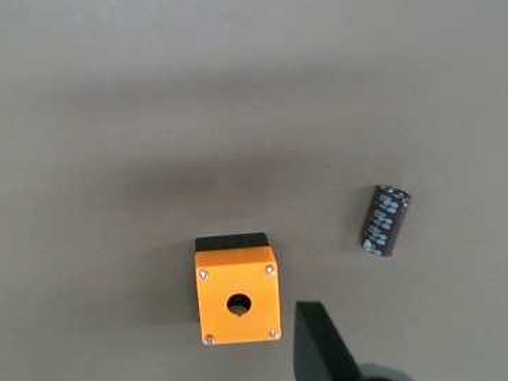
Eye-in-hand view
Prompt: Suppose a bug flipped the camera feed horizontally. Would the cylinder near <387, 220> then show up to the left or right of the orange cube near <235, 295>?
Response: Left.

Prompt: To get farther from the cylinder near <387, 220>, which way should the gripper slide sideways in the camera's view, right or left?
Response: Left.

